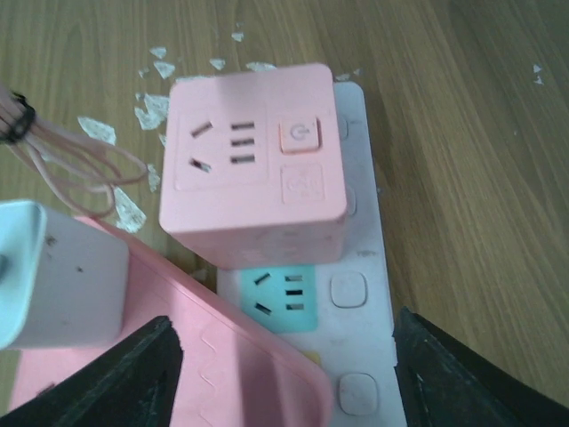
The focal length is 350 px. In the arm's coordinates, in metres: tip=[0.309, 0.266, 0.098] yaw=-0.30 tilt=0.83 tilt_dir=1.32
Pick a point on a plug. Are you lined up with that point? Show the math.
Plug: pixel (253, 197)
Spot straight below the gripper: (294, 340)
Offset right in the image ≈ -0.010 m
Offset up in the image ≈ 0.040 m
Image right, in the arm's axes = (cos(yaw), sin(yaw)) = (cos(-0.30), sin(-0.30)) = (0.955, -0.296)
Image up, in the arm's axes = (-sin(yaw), cos(yaw)) = (0.296, 0.955)
Move = offset right × image right + offset up × image up = -0.010 × (0.955, -0.296) + 0.040 × (0.296, 0.955) = (0.002, 0.041) m
Target = tip + move = (0.309, 0.266) + (0.002, 0.041) = (0.311, 0.307) m
Distance to move = √(0.002² + 0.041²) = 0.041 m
Lined up (within 0.02 m)? 0.041 ≥ 0.02, so no
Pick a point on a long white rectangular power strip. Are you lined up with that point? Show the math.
Long white rectangular power strip: pixel (329, 309)
Spot straight below the gripper: (294, 340)
Offset right in the image ≈ 0.015 m
Offset up in the image ≈ 0.012 m
Image right, in the arm's axes = (cos(yaw), sin(yaw)) = (cos(-0.30), sin(-0.30)) = (0.955, -0.296)
Image up, in the arm's axes = (-sin(yaw), cos(yaw)) = (0.296, 0.955)
Move = offset right × image right + offset up × image up = 0.015 × (0.955, -0.296) + 0.012 × (0.296, 0.955) = (0.018, 0.007) m
Target = tip + move = (0.309, 0.266) + (0.018, 0.007) = (0.327, 0.273) m
Distance to move = √(0.018² + 0.007²) = 0.019 m
Lined up (within 0.02 m)? 0.019 < 0.02, so yes
